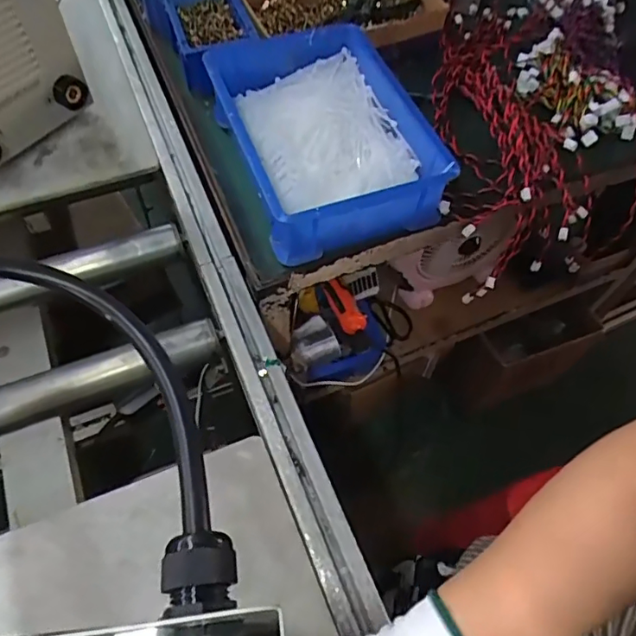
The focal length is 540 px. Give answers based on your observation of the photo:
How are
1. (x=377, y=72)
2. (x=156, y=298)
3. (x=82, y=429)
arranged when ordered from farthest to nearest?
(x=156, y=298), (x=82, y=429), (x=377, y=72)

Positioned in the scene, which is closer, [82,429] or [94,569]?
[94,569]

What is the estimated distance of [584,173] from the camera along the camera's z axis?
2.277 ft

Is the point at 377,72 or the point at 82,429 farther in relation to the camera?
the point at 82,429

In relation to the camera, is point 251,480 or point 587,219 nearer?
point 251,480

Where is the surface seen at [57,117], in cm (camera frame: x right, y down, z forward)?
(-34.5, -26.6, 71.9)

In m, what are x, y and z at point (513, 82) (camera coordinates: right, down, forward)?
(0.277, -0.334, 0.769)

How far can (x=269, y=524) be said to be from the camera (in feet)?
1.54

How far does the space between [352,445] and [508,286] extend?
1.758 feet

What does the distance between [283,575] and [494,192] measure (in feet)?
1.58

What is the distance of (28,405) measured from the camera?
56.1 centimetres

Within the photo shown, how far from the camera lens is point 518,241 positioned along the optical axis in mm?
681

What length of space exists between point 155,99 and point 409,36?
38.6 cm

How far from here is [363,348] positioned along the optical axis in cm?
94.0

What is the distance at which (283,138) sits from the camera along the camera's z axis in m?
0.64

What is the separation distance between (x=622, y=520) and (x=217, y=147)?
1.995 ft

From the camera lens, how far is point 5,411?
0.55 m

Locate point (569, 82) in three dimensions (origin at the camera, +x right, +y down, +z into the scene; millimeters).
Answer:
(346, -324, 747)

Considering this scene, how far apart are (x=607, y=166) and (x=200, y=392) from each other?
0.65 m

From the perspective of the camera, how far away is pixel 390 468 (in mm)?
1294

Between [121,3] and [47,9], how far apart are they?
0.34 m

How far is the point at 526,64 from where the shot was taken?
2.592 feet

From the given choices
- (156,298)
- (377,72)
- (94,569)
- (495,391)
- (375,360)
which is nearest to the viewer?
(94,569)
